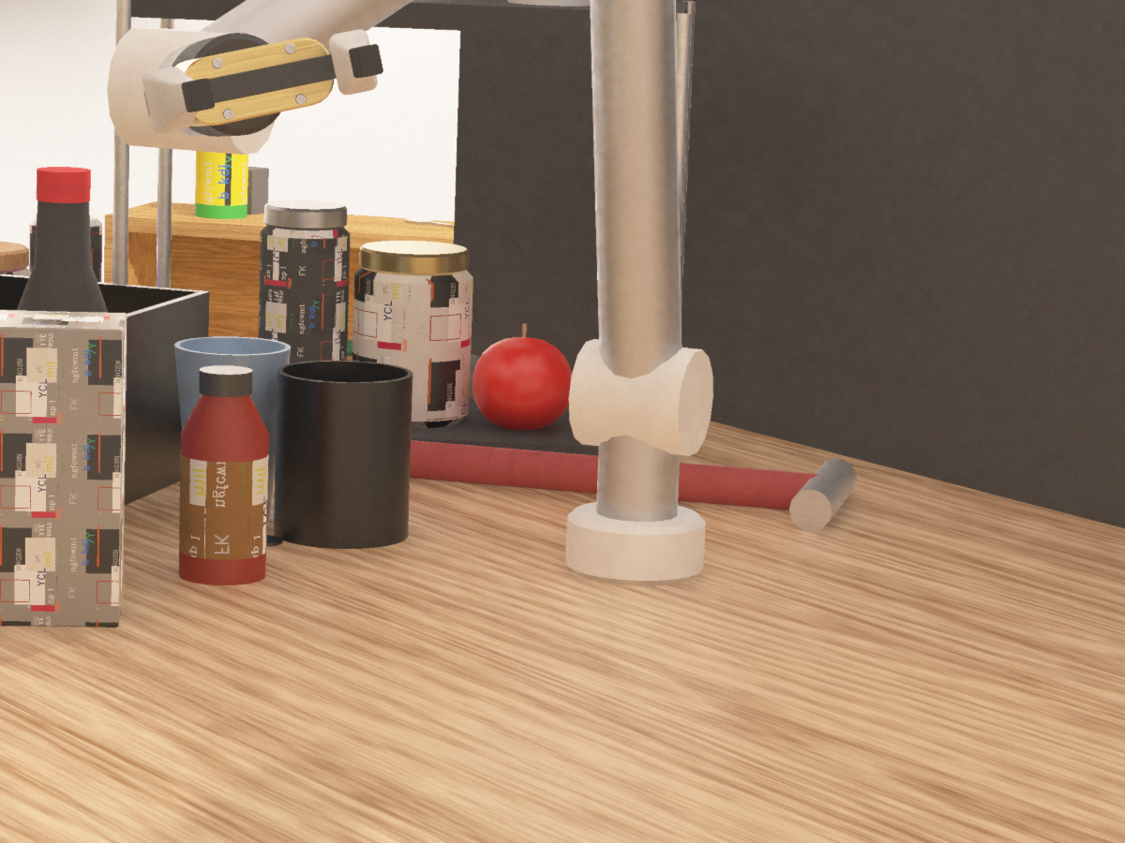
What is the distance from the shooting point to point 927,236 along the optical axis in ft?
7.097

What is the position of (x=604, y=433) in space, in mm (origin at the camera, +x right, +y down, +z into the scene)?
(24, 7, 1835)

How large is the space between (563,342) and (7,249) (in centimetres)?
46.6

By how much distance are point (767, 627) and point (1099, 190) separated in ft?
1.485

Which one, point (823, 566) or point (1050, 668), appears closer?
point (1050, 668)

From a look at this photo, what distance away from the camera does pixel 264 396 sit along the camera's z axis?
6.359ft

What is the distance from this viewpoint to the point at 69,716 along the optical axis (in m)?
1.519

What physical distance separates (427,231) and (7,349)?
70.48 inches

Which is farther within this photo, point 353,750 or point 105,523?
point 105,523

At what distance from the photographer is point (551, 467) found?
207.4 cm

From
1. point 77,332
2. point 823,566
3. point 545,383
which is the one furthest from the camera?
point 545,383

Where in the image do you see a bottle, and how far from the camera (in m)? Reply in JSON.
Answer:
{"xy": [223, 482], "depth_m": 1.782}

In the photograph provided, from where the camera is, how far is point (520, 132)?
99.43 inches

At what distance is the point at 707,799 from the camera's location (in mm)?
1425

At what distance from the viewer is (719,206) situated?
233.7 centimetres

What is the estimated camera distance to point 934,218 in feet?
7.075

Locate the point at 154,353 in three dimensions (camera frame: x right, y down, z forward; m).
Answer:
(-0.260, -0.043, 2.016)
